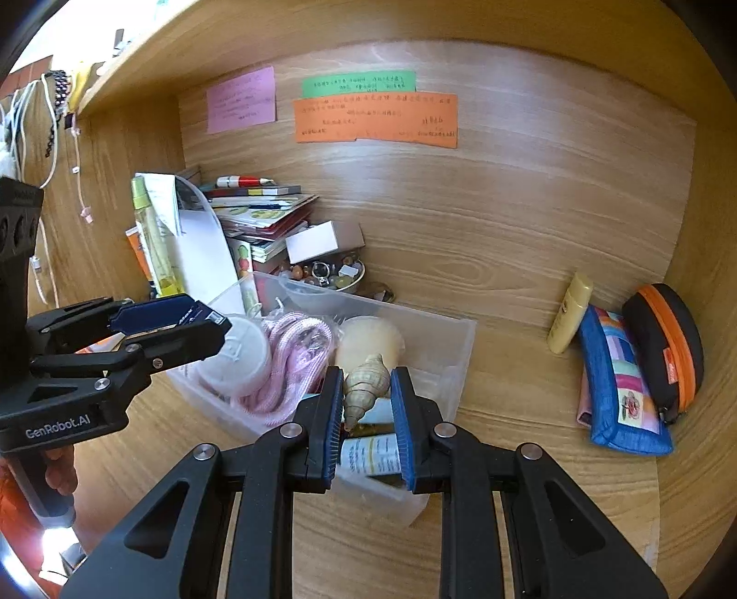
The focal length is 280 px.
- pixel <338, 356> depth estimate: 0.23 metres
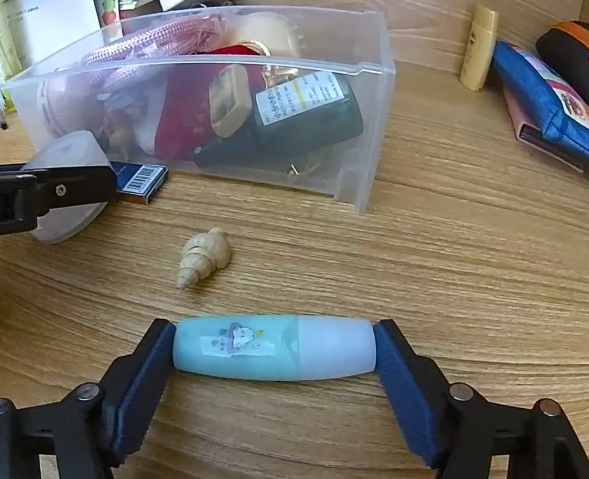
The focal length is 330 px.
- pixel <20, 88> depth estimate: 0.15 metres
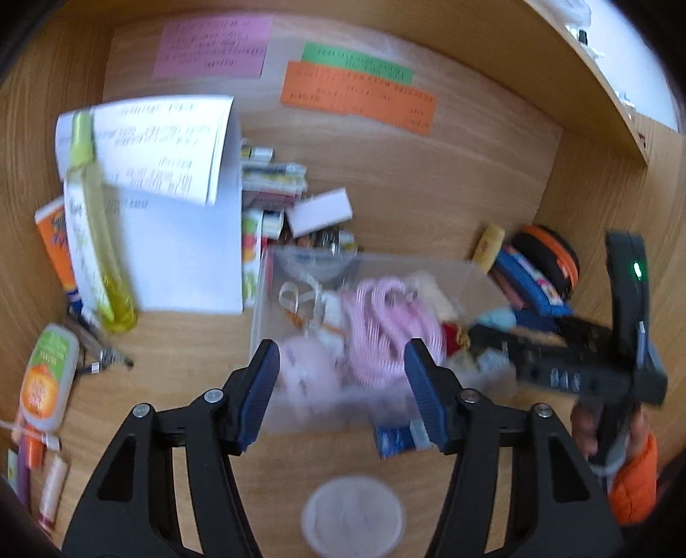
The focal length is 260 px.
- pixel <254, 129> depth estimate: 0.28 metres
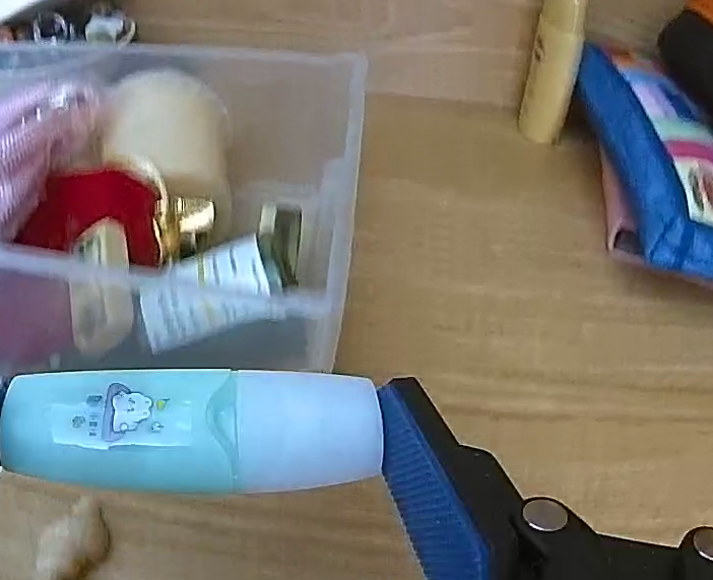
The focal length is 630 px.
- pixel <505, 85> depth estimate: 0.42 metres
